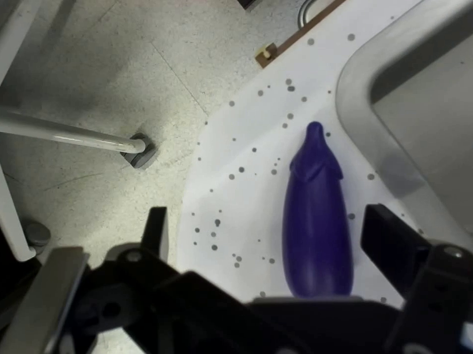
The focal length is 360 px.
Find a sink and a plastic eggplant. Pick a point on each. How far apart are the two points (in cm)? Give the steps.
Sink: at (394, 162), depth: about 15.8 cm
Plastic eggplant: at (319, 231), depth: about 15.1 cm
Difference in the image plane: about 4.6 cm
Depth difference = 15.8 - 15.1 = 0.7 cm
Total distance = sqrt(difference in the image plane^2 + depth difference^2) = sqrt(4.6^2 + 0.7^2) = 4.7 cm
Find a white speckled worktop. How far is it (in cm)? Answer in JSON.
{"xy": [237, 206], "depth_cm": 18.6}
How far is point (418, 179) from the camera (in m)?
0.156
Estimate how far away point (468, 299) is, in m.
0.088
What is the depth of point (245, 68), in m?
0.703
